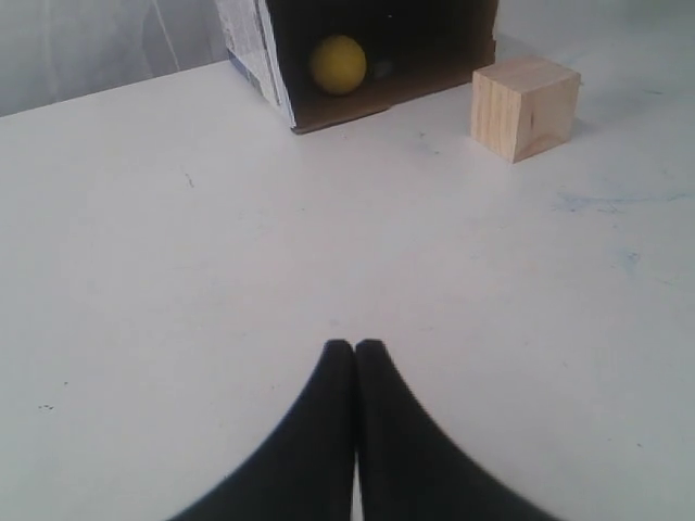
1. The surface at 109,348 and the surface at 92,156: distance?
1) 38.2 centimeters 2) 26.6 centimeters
2
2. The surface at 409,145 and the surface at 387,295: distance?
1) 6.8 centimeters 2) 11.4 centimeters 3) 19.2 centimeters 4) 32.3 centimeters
3
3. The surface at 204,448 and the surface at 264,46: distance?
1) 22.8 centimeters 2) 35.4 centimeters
2
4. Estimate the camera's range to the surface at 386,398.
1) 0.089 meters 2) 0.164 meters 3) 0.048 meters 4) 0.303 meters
1
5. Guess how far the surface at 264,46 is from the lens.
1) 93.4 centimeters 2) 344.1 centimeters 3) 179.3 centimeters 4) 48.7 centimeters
4
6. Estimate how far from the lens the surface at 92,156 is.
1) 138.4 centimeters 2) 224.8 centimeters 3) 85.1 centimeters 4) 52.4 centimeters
4
